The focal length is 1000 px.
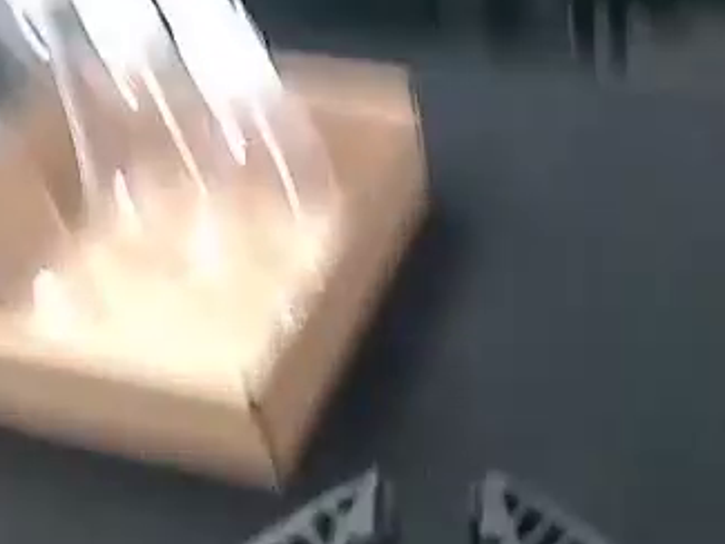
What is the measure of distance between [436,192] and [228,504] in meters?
0.150

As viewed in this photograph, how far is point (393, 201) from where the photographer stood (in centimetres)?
37.1

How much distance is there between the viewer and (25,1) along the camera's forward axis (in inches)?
14.69

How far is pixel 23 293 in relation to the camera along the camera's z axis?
400mm

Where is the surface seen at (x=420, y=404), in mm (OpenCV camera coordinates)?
(19, 44, 330)

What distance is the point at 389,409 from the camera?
0.332 m

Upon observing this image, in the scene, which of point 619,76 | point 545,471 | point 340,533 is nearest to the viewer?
point 340,533

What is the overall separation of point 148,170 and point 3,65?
0.148m

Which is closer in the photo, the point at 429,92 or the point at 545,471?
the point at 545,471

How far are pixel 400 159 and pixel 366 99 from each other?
26 millimetres

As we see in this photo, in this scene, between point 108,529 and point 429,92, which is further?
point 429,92

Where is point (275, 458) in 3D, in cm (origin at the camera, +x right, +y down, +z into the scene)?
(-2.7, 5.7, 31.1)

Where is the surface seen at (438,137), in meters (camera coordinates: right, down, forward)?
(0.032, -0.056, 0.422)

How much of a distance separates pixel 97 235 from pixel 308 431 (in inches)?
5.54

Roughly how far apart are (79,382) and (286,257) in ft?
0.326

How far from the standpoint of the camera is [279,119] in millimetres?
398

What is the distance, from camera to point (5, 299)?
39.5 cm

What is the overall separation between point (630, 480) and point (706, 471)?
0.023 m

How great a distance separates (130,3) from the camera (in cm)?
32.9

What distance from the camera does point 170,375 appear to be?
0.297 metres

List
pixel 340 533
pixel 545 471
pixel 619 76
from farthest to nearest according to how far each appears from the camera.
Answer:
1. pixel 619 76
2. pixel 545 471
3. pixel 340 533

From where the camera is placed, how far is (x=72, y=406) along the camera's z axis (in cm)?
33.0
